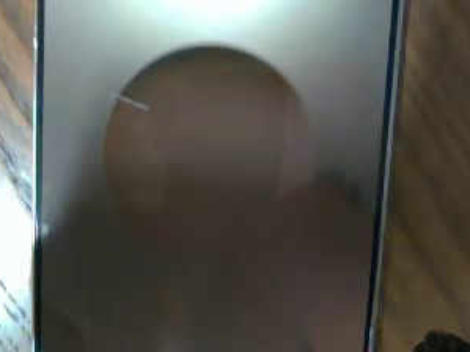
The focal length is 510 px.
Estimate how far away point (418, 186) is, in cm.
12.0
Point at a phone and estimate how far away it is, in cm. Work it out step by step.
Position in the image: (220, 14)
Endpoints: (34, 186), (385, 190)
Size in pixels = sqrt((385 - 34)**2 + (190 - 186)**2) = 351 px
Actual size ~ 8.0 cm
Depth = focal length * actual size / size in pixels = 510 * 8.0 / 351 = 11.6 cm
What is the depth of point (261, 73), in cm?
11.2
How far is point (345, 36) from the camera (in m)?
0.110
